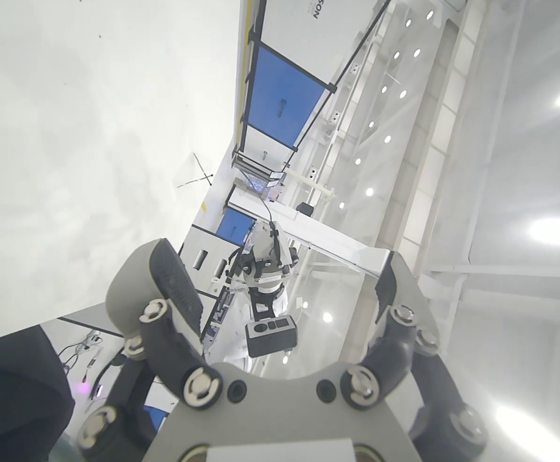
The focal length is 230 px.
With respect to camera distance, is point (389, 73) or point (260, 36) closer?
point (260, 36)

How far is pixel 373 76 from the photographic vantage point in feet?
21.008

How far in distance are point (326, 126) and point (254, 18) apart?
4715mm

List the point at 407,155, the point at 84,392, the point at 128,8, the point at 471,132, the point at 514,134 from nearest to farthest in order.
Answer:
the point at 128,8, the point at 84,392, the point at 514,134, the point at 471,132, the point at 407,155

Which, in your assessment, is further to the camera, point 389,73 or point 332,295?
point 389,73

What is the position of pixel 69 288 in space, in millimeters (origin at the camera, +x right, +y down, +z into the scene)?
(-268, 74, 266)

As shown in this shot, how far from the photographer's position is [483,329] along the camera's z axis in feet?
10.008

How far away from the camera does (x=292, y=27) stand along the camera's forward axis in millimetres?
1990

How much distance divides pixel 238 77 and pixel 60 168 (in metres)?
2.790

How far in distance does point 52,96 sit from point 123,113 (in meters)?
0.086

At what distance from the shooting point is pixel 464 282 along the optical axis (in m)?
3.517

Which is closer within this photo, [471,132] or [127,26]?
[127,26]

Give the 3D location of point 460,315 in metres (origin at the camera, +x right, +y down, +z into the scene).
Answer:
(3.033, 1.417, 3.398)

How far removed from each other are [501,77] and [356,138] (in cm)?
313.1

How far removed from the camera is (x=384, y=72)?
6.460m

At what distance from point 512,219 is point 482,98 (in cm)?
265.1

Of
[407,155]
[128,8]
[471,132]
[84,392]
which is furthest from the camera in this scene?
[407,155]

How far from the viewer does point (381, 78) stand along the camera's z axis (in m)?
6.455

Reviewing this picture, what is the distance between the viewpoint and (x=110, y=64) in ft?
0.655

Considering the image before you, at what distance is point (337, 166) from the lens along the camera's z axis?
6.409 m

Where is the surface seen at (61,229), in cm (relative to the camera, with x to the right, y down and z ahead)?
(-22.6, -0.2, 21.8)

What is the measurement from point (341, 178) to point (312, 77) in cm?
443.3

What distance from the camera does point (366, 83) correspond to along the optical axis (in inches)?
252.26
